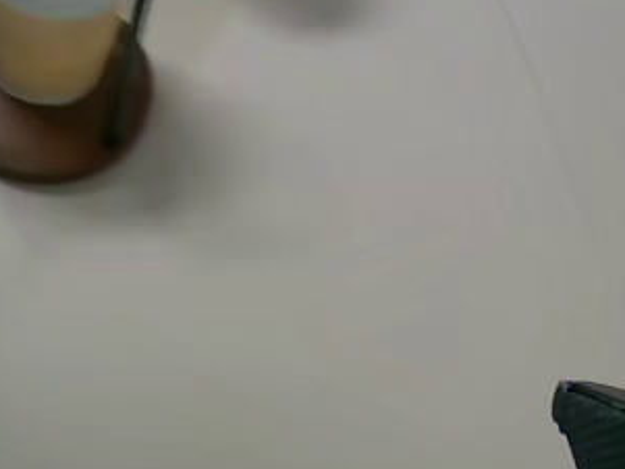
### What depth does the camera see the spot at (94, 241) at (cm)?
34.8 cm

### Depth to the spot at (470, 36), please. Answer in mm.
477 mm

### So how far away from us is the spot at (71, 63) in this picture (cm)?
33.1 cm

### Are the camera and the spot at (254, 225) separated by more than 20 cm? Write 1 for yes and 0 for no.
1

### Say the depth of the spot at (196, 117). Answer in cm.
39.0 cm

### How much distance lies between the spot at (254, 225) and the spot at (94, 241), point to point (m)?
0.074 m

